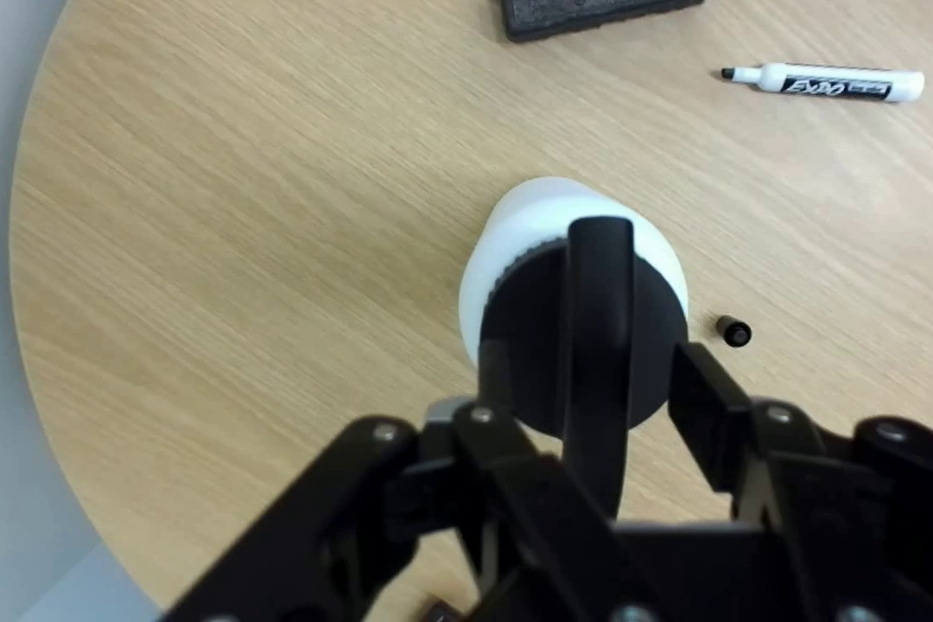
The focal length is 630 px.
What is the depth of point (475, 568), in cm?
12.0
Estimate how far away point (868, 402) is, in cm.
44.9
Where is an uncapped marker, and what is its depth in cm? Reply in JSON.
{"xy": [821, 83], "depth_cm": 38.8}
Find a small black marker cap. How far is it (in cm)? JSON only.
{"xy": [733, 332], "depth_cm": 42.1}
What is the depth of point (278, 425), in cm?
48.8
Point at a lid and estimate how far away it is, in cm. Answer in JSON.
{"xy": [524, 345], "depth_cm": 21.2}
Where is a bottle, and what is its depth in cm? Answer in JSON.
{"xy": [511, 230], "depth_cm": 24.1}
